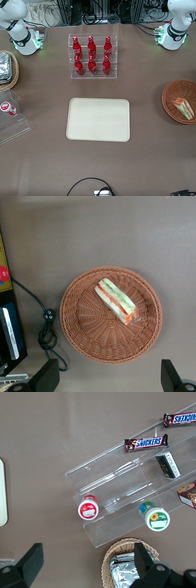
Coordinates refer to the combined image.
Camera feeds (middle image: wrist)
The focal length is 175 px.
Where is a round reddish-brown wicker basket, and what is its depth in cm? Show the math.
Position in the image: (74, 330)
Edge pixels: (59, 315), (162, 315)
Size in the image = 162 - 59 = 103 px
True size ≈ 29.2 cm
Depth = focal length × true size / size in the image = 175 × 29.2 / 103 = 49.6 cm
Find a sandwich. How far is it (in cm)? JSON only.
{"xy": [116, 301], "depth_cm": 44.8}
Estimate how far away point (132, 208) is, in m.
0.474
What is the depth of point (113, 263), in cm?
51.3
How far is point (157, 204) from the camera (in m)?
0.470
